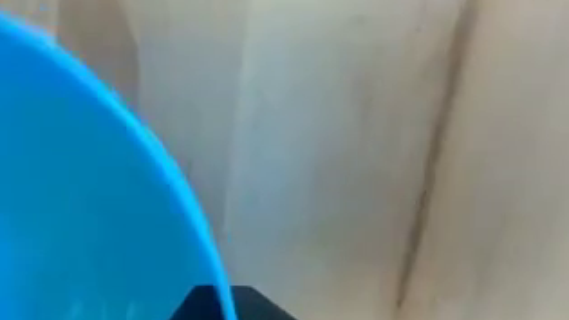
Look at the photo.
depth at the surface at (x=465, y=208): 11.4 centimetres
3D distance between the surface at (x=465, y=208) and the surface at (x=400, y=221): 1.2 centimetres
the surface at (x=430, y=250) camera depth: 11.6 centimetres
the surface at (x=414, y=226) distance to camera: 11.6 centimetres
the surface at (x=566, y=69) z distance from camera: 10.8 centimetres
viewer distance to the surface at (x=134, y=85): 12.6 centimetres
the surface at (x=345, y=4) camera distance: 11.4 centimetres
